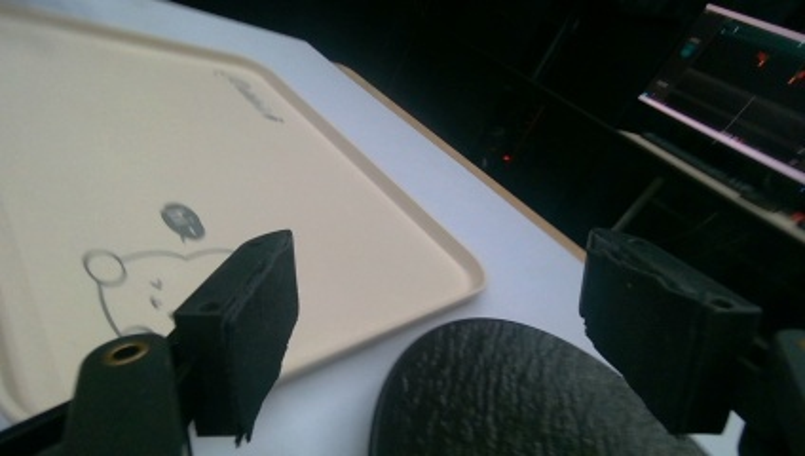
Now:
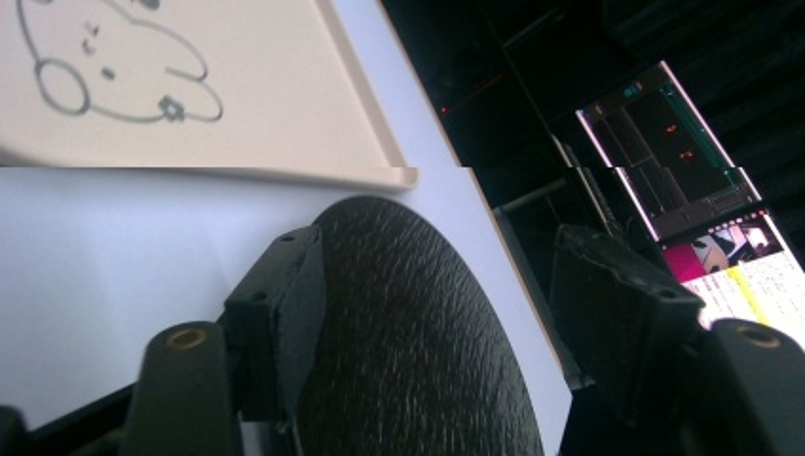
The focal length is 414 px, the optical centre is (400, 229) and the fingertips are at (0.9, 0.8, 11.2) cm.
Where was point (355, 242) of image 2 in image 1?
[435, 385]
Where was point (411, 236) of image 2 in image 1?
[496, 346]
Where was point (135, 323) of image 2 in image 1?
out of view
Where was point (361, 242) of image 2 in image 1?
[442, 381]
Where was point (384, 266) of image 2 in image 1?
[478, 394]
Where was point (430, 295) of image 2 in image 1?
[544, 399]
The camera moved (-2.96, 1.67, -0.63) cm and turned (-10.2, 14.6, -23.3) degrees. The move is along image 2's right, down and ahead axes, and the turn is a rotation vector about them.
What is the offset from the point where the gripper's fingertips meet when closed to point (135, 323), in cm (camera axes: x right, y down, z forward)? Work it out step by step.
Same point in image 1: out of view, so can't triangulate
Estimated depth ~ 12.2 cm
Right of the camera = (x - centre x) * depth / focal length = (135 - 400) * 12.2 / 414 = -7.8 cm
Down from the camera = (y - centre y) * depth / focal length = (323 - 229) * 12.2 / 414 = 2.8 cm
From the fingertips = (right, down, depth) - fingertips = (-7.8, 2.8, 12.2) - (0.9, 0.8, 11.2) = (-8.7, 2.0, 1.0) cm
Between the fingers? no
